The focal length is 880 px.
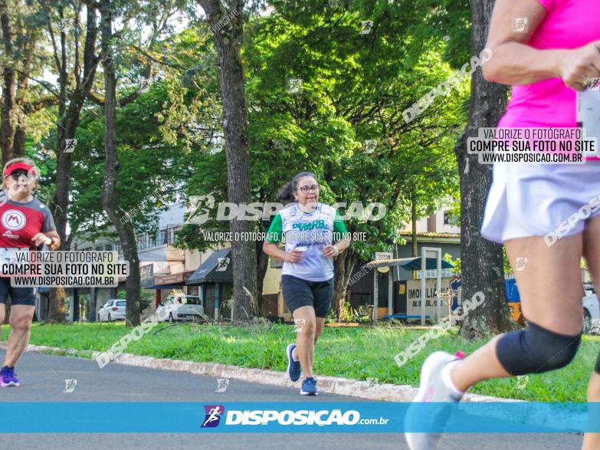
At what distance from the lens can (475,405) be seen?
646 centimetres

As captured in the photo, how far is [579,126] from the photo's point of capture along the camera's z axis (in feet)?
9.55

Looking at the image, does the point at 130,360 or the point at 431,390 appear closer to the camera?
the point at 431,390

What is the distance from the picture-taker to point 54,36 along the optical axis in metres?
24.5

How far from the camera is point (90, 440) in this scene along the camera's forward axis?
487 centimetres

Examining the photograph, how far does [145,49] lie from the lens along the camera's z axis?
21210 mm

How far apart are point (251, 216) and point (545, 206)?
1357cm

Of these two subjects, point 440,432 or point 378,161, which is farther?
point 378,161

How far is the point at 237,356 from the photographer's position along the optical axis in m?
10.7

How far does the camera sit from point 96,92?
92.2 feet

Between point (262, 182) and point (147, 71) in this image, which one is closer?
point (147, 71)

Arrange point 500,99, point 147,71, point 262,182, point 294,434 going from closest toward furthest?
point 294,434
point 500,99
point 147,71
point 262,182

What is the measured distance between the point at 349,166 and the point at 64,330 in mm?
12690

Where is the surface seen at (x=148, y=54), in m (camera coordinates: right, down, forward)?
(-3.70, -4.14, 21.35)

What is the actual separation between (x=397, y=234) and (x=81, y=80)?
13733 mm

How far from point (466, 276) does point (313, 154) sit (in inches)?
693

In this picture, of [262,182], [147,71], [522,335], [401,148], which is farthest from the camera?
[401,148]

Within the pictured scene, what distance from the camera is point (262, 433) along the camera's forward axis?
510cm

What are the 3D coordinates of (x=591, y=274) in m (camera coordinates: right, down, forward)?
(0.99, 0.17, 2.99)

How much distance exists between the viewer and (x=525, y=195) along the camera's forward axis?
2.96 m

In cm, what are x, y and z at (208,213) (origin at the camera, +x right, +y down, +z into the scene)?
(-329, -41, 3132)

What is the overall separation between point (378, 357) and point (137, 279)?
1476 centimetres

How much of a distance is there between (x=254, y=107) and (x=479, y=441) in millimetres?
25477
